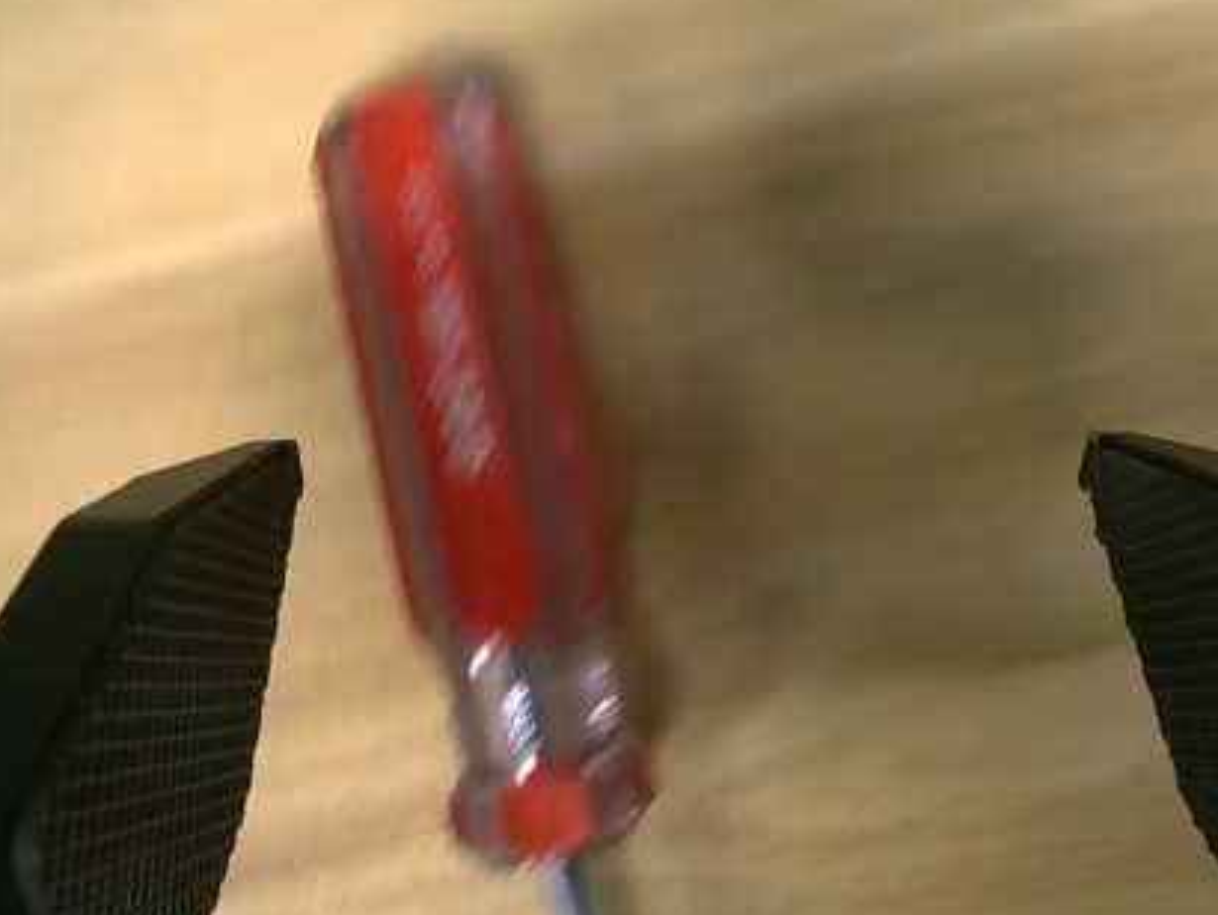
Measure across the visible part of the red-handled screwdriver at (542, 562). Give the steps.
Physical size ≈ 2.6 cm
Edges: (404, 592), (622, 546)
Size in pixels = √((622 − 404)² + (592 − 546)²) = 223 px
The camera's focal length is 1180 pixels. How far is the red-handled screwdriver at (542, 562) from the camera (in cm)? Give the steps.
Distance from the camera = focal length × physical size ÷ size in pixels = 1180 × 2.6 ÷ 223 = 13.8 cm
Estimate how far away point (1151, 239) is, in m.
0.137
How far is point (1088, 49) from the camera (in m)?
0.142
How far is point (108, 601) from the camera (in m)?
0.068
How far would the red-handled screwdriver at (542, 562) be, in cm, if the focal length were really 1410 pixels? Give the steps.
Distance from the camera = focal length × physical size ÷ size in pixels = 1410 × 2.6 ÷ 223 = 16.4 cm
